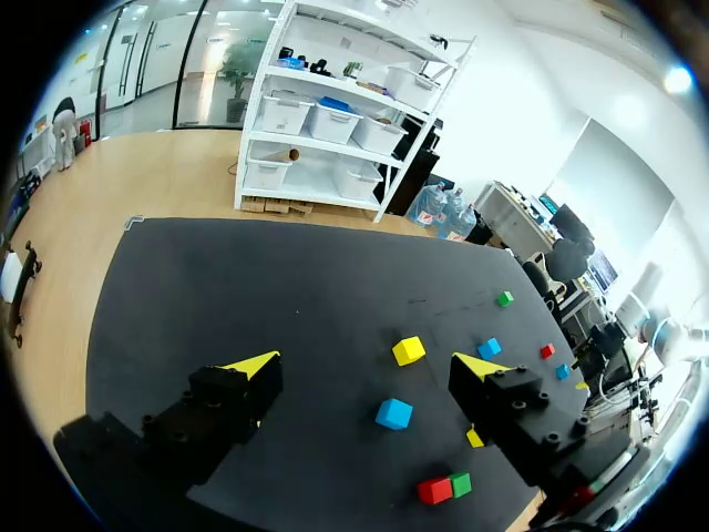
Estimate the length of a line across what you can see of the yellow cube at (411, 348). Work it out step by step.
Actual size ~ 4.2 cm
Opposite edges: (394, 356), (422, 344)
Apparent size = sqrt((422 - 394)**2 + (356 - 344)**2) = 30 px
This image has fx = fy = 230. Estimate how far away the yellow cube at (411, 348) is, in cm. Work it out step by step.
Distance from the camera = focal length * actual size / apparent size = 230 * 4.2 / 30 = 32.2 cm
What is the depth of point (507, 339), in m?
0.451
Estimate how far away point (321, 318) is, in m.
0.312
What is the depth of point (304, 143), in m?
1.201
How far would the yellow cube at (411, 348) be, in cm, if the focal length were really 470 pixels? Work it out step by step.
Distance from the camera = focal length * actual size / apparent size = 470 * 4.2 / 30 = 65.8 cm
